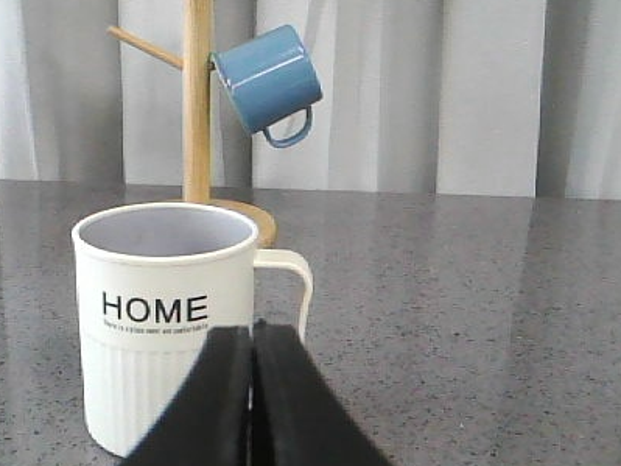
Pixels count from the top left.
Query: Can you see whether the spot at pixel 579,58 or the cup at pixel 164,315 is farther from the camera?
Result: The spot at pixel 579,58.
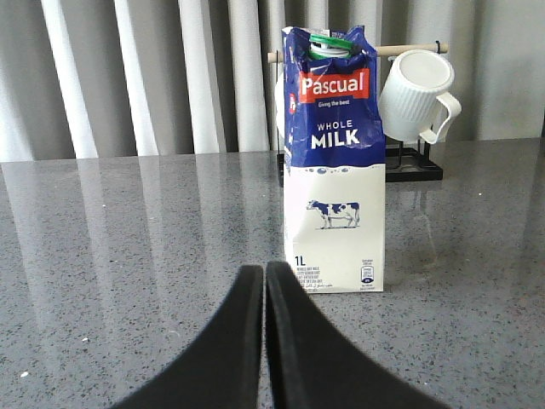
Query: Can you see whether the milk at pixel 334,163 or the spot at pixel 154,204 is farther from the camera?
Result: The spot at pixel 154,204.
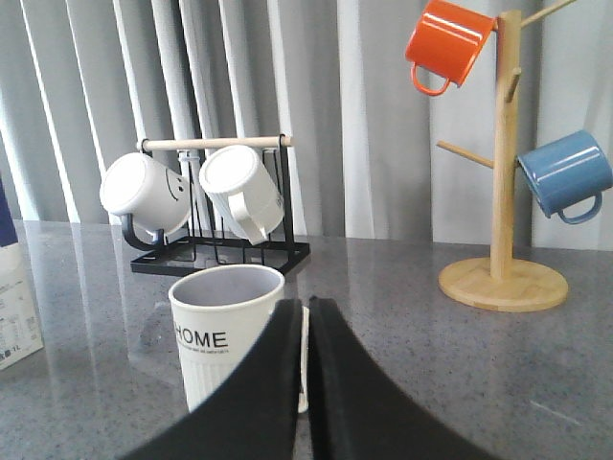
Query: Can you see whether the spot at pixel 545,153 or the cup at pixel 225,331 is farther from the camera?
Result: The spot at pixel 545,153.
